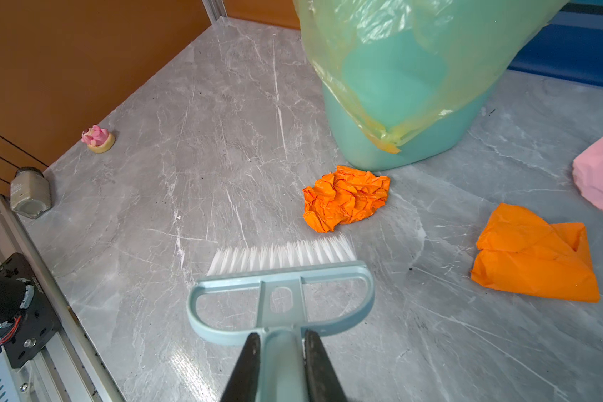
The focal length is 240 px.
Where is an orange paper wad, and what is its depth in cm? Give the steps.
Pixel: (534, 256)
Opposite edges: (533, 295), (545, 222)
Apparent size = √((545 − 533)² + (295 − 222)²) = 74 px
Real size ≈ 7.5 cm
Distance = focal length × real size / apparent size = 240 × 7.5 / 74 = 24.3 cm
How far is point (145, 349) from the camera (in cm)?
32.0
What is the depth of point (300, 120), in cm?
45.4
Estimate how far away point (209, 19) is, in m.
0.74
